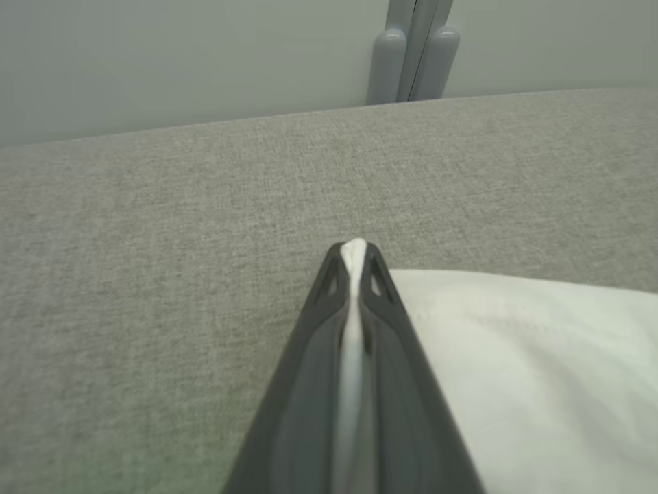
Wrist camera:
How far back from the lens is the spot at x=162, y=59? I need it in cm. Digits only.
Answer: 35.7
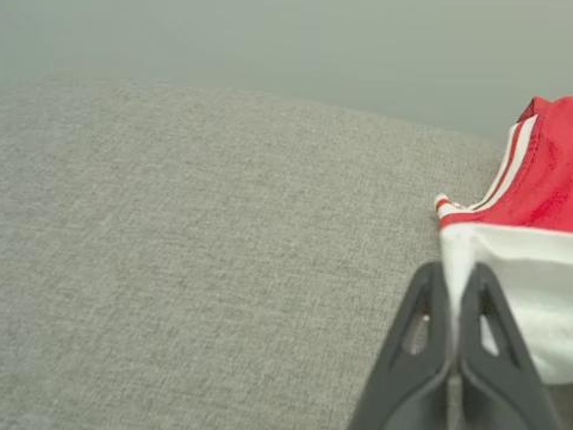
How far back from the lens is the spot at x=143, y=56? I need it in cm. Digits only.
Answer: 72.4
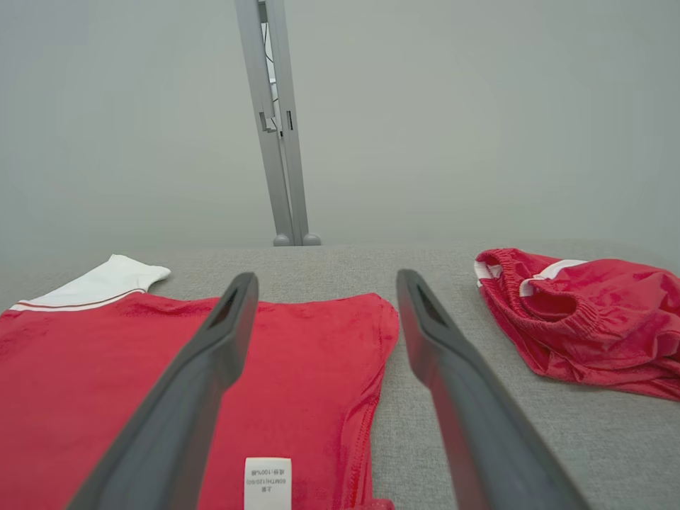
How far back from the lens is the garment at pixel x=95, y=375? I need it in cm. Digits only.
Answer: 28.1
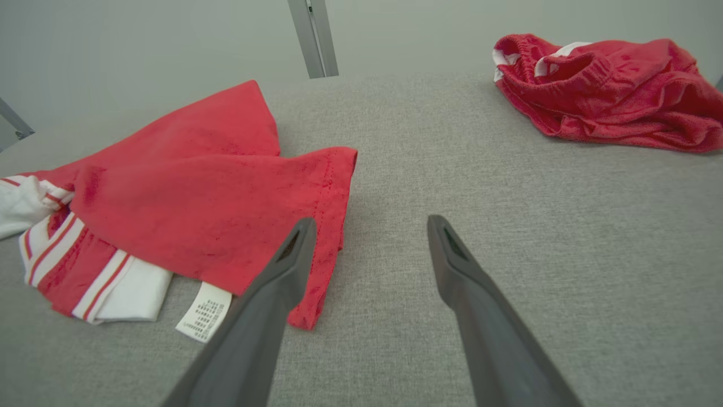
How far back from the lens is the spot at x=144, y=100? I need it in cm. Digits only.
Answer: 76.8
